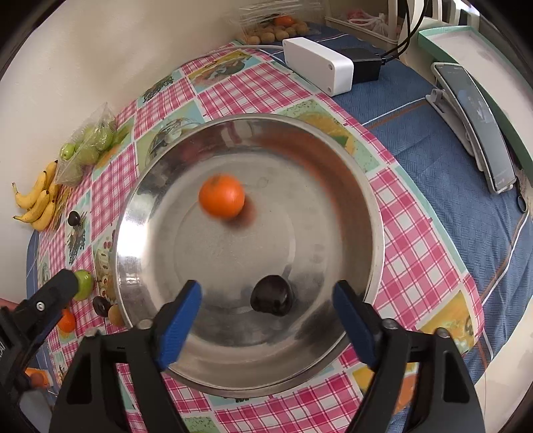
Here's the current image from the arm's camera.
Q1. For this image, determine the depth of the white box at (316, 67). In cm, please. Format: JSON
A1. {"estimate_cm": 18.0}

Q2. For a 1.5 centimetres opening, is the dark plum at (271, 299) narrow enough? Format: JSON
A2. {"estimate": false}

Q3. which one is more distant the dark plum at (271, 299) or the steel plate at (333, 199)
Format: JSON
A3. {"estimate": "steel plate"}

